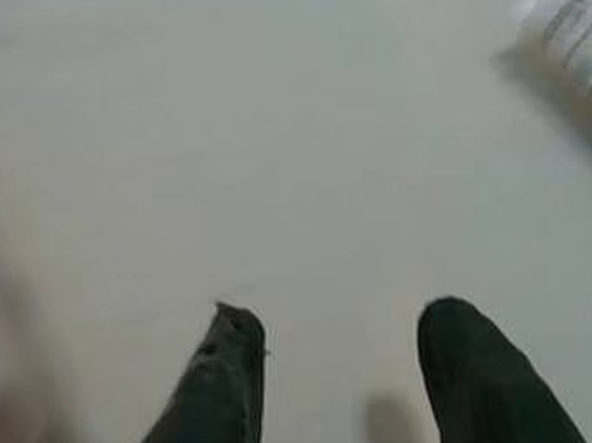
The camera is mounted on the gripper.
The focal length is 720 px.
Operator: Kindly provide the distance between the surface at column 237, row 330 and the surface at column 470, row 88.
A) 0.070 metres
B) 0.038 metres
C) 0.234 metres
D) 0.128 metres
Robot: D) 0.128 metres
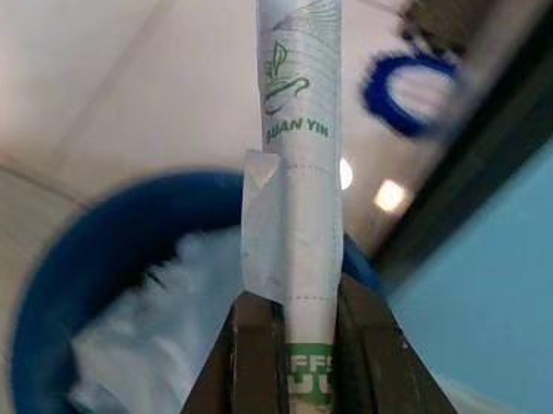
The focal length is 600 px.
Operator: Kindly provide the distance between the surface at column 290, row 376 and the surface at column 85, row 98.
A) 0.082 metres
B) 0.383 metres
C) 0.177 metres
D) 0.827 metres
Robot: D) 0.827 metres
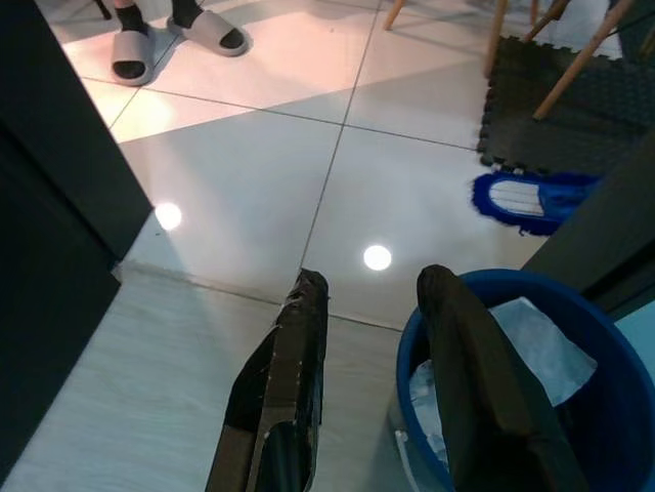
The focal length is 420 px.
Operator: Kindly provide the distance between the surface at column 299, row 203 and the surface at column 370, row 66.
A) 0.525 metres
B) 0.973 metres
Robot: A) 0.525 metres
